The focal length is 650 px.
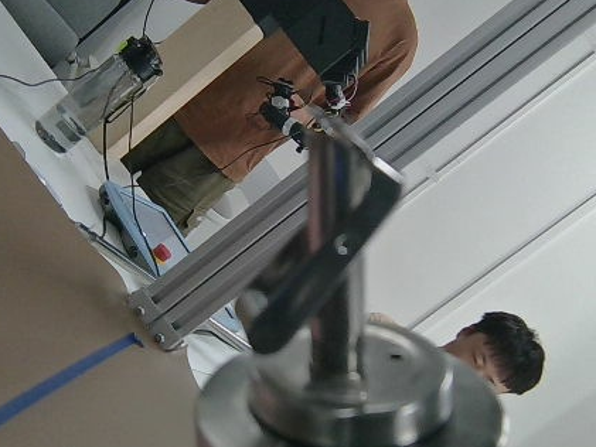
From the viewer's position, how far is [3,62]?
1.135 meters

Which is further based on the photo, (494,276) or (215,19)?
(494,276)

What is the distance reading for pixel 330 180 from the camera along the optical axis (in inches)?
5.92

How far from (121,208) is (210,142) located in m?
0.639

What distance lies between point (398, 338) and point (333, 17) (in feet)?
3.737

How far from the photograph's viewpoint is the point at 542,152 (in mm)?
2478

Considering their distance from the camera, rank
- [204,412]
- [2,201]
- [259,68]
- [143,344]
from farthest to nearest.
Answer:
[259,68], [143,344], [2,201], [204,412]

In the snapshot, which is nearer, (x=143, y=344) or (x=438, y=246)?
(x=143, y=344)

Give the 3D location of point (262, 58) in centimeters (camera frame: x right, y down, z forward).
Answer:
(-9.0, -41.6, 166.0)

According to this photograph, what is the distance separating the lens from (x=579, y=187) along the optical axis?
97.20 inches

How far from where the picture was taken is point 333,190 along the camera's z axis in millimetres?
150

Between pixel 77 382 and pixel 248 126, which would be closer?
pixel 77 382

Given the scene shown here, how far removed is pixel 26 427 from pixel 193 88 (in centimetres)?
99.1

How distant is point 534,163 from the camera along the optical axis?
2.482m

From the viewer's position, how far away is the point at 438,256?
252.8cm

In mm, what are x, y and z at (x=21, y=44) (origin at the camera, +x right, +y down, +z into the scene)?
(-557, -362, 1316)

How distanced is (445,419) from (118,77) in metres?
0.992

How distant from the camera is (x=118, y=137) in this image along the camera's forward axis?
49.40 inches

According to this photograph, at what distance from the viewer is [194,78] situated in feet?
4.159

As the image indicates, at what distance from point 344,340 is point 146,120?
119.0 cm

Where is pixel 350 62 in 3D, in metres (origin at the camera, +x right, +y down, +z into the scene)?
(0.099, -0.304, 1.250)

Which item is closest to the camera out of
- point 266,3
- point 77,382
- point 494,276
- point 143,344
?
point 77,382

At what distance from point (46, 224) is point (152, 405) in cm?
19.8
